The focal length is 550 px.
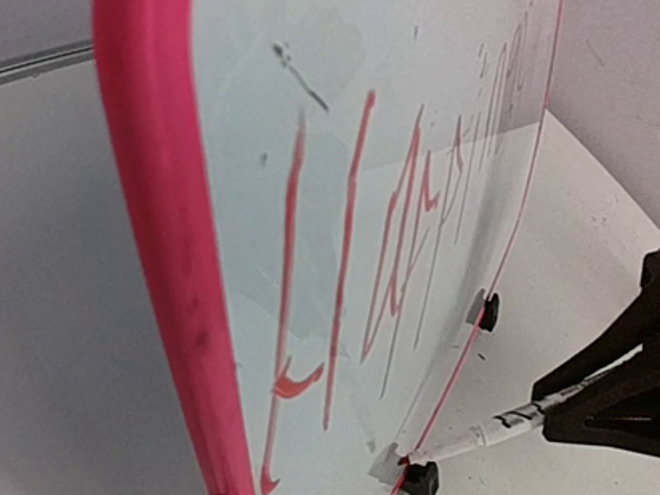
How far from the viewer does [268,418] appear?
0.236ft

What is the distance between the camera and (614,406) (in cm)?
19.1

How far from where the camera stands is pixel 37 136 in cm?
35.6

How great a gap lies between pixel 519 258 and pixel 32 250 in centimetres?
42.0

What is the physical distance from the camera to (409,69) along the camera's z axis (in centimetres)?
8.2

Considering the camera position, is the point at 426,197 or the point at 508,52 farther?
the point at 508,52

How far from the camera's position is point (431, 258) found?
5.47 inches

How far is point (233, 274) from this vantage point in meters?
0.052

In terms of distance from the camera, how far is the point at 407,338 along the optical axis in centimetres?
14.4

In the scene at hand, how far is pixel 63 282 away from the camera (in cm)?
30.1

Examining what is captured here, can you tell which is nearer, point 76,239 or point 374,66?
point 374,66

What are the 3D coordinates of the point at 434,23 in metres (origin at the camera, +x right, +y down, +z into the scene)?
(0.019, -0.038, 0.088)

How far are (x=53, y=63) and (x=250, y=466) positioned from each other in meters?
0.451

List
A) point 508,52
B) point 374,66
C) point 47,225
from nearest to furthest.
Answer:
1. point 374,66
2. point 508,52
3. point 47,225

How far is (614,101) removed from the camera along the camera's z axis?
0.720 m

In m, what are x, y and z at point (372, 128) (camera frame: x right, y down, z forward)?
(0.006, -0.016, 0.074)

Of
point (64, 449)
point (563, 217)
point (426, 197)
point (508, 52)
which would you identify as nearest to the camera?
point (426, 197)

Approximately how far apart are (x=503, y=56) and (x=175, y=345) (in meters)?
0.145

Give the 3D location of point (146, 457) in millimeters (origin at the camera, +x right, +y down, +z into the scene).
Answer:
(-95, 113, 265)

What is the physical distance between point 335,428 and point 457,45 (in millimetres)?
81

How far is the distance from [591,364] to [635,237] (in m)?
0.559

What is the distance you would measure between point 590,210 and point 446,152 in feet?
1.978

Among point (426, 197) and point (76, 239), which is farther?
point (76, 239)
